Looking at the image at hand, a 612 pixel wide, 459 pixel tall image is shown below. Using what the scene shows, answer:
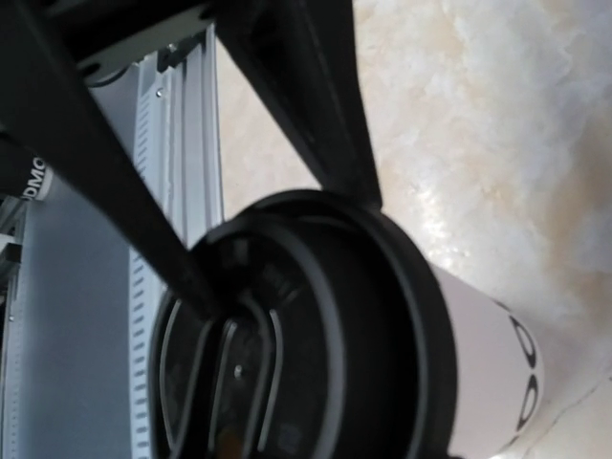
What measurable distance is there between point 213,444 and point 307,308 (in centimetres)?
4.0

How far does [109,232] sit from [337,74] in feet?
1.349

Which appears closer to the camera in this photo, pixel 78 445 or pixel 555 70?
pixel 555 70

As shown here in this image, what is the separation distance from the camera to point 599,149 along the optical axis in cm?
16.8

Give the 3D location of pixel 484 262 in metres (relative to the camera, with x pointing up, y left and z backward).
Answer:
(-0.013, -0.075, -0.193)

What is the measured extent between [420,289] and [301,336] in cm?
2.4

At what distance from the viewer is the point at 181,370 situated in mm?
115

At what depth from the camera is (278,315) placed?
0.096 m

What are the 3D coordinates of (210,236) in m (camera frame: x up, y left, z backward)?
(-0.002, 0.022, -0.116)

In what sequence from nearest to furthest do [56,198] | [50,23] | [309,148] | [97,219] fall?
[50,23] < [309,148] < [97,219] < [56,198]

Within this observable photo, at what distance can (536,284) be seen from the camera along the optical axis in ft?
0.575

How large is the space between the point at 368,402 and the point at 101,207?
6.0 cm

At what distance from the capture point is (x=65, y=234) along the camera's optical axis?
0.564 metres

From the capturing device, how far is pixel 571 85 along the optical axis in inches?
7.13

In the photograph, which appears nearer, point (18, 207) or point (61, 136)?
point (61, 136)

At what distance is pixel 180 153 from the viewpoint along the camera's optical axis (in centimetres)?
39.8

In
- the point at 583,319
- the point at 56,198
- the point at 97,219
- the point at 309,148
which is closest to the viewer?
the point at 309,148

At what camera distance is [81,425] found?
420 mm

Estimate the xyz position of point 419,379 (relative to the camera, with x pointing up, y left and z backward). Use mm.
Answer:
(-26, -20, -81)

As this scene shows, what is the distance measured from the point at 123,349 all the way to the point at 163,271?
12.94 inches

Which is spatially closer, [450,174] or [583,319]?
[583,319]

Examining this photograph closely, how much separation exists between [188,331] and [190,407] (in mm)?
19

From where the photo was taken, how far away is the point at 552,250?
0.571 feet
